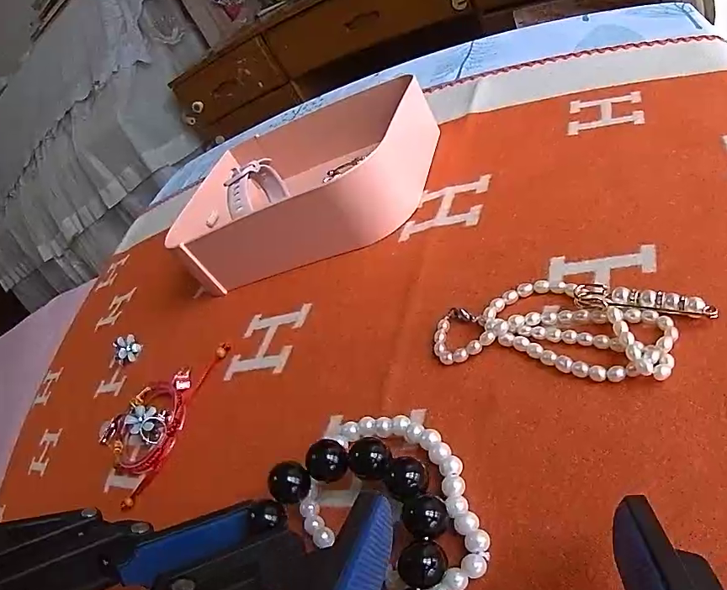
Distance of the spot at pixel column 398, row 182 from the lens? No need to be exact.
About 280 millimetres.

I'm trying to tell which is farther from the camera, the spot at pixel column 470, row 249 or the spot at pixel column 65, row 486.
The spot at pixel column 65, row 486.

Looking at this photo, what's the depth of the spot at pixel column 513, row 334? No need to be exact.
About 193 millimetres.

Is the spot at pixel column 360, row 454 out past 310 millimetres from the camera? (Y/N)
N.

